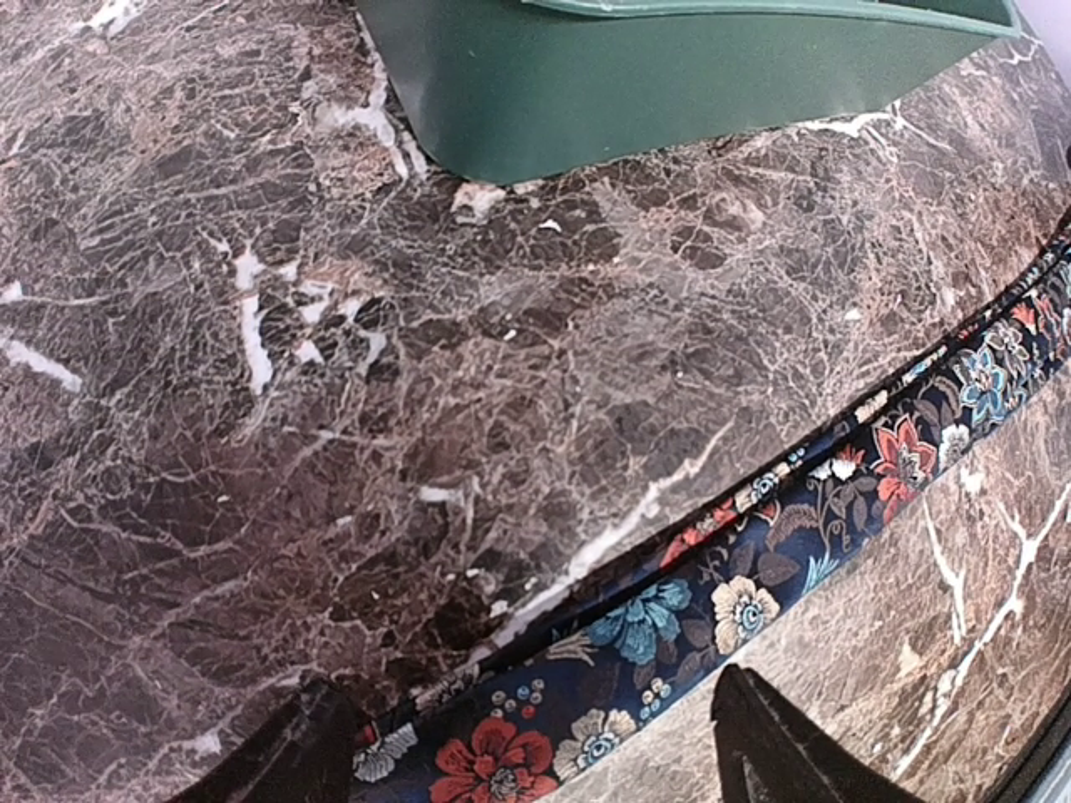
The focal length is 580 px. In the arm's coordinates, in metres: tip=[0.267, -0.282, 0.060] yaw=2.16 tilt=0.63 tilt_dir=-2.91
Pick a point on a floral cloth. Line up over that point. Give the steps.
Floral cloth: at (519, 723)
Spot straight below the gripper: (487, 645)
Error right in the picture ~ 0.004 m
Error up in the picture ~ -0.016 m
Picture right, in the arm's axes = (cos(yaw), sin(yaw)) = (cos(2.16), sin(2.16)) = (-0.556, 0.831)
Picture up, in the arm's axes = (-sin(yaw), cos(yaw)) = (-0.831, -0.556)
Move = error right * picture right + error up * picture up = 0.004 * (-0.556, 0.831) + (-0.016) * (-0.831, -0.556) = (0.011, 0.012) m
Goal = tip + move = (0.267, -0.282) + (0.011, 0.012) = (0.278, -0.270) m
Length of the move = sqrt(0.011**2 + 0.012**2) = 0.016 m
Lined up before the move (within 0.02 m)? 0.016 < 0.02, so yes
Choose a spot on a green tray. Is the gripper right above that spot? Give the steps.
Green tray: at (519, 91)
Spot straight below the gripper: (487, 645)
Error right in the picture ~ -0.004 m
Error up in the picture ~ 0.117 m
Picture right, in the arm's axes = (cos(yaw), sin(yaw)) = (cos(2.16), sin(2.16)) = (-0.556, 0.831)
Picture up, in the arm's axes = (-sin(yaw), cos(yaw)) = (-0.831, -0.556)
Move = error right * picture right + error up * picture up = -0.004 * (-0.556, 0.831) + 0.117 * (-0.831, -0.556) = (-0.095, -0.068) m
Goal = tip + move = (0.267, -0.282) + (-0.095, -0.068) = (0.172, -0.350) m
Length of the move = sqrt((-0.095)**2 + (-0.068)**2) = 0.117 m
Lined up (within 0.02 m)? 0.117 >= 0.02, so no
